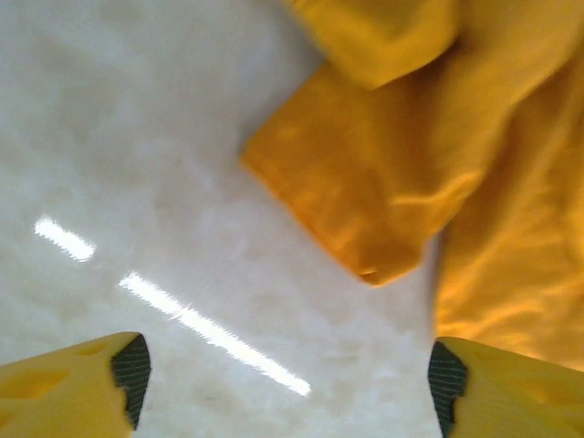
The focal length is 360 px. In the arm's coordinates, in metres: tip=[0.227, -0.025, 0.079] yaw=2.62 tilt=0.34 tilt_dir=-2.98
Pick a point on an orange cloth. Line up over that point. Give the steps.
Orange cloth: at (467, 141)
Going straight down, the gripper lands at: (248, 266)
Gap right in the image ≈ 0.074 m
Gap up in the image ≈ 0.053 m
Image right, in the arm's axes = (cos(yaw), sin(yaw)) = (cos(2.62), sin(2.62)) = (-0.867, 0.498)
Image up, in the arm's axes = (-sin(yaw), cos(yaw)) = (-0.498, -0.867)
Move = gap right × image right + gap up × image up = 0.074 × (-0.867, 0.498) + 0.053 × (-0.498, -0.867) = (-0.091, -0.009) m
New position = tip + move = (0.227, -0.025) + (-0.091, -0.009) = (0.136, -0.034) m
Distance to move = √((-0.091)² + (-0.009)²) = 0.091 m
Already lined up (within 0.02 m)? 0.091 ≥ 0.02, so no
